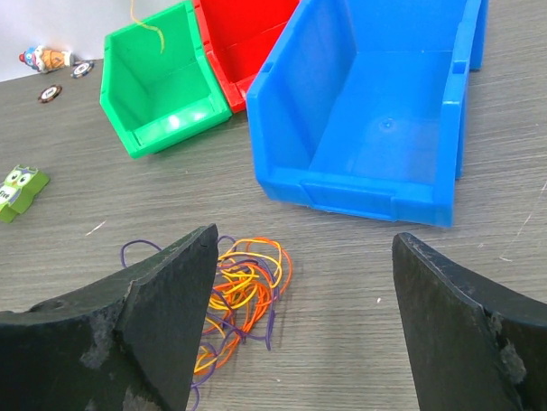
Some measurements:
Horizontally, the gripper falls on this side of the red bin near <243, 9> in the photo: right
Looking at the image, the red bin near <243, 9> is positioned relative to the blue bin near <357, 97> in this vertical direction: up.
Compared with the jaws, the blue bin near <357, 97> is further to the right in the image.
